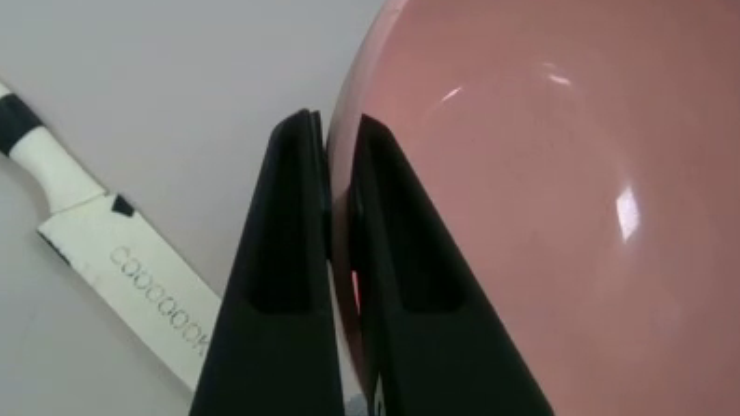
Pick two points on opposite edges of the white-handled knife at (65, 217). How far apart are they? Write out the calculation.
Physical size ≈ 3.8 cm
Edge pixels: (45, 237), (98, 185)
Size in the image = √((98 − 45)² + (237 − 185)²) = 74 px
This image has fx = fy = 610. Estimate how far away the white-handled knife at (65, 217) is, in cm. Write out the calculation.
Distance = focal length × physical size / size in the image = 610 × 3.8 / 74 = 31.3 cm
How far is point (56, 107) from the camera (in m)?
0.355
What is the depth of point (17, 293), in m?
0.307
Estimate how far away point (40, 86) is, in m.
0.359
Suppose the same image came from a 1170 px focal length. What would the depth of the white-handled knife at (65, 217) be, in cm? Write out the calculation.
Distance = focal length × physical size / size in the image = 1170 × 3.8 / 74 = 60.1 cm
